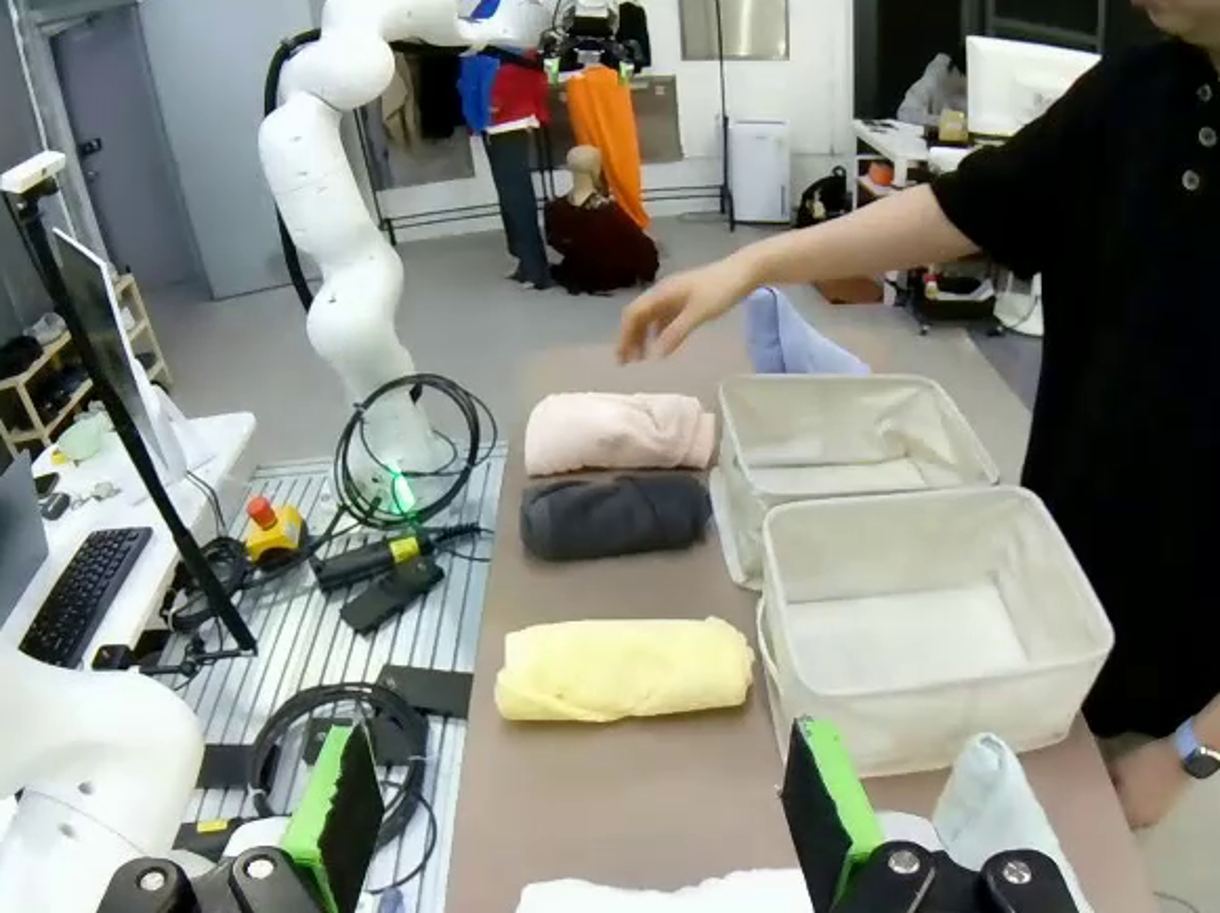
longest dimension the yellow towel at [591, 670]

22.2 cm

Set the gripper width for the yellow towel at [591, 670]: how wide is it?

8.4 cm

